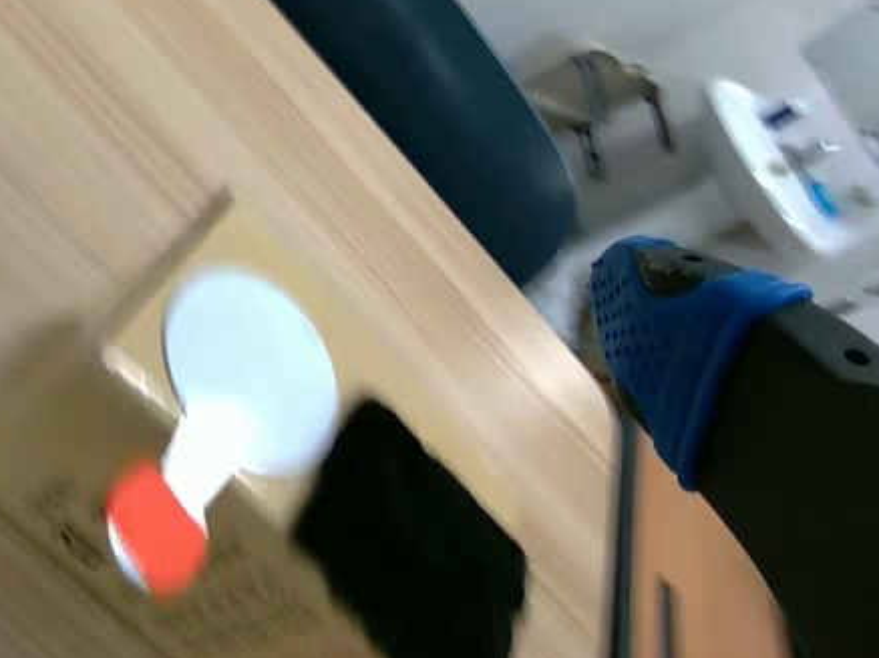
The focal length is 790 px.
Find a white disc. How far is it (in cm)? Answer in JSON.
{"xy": [244, 355], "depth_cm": 25.3}
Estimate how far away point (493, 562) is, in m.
0.273
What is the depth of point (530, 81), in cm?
208.8
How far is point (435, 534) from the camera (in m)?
0.261
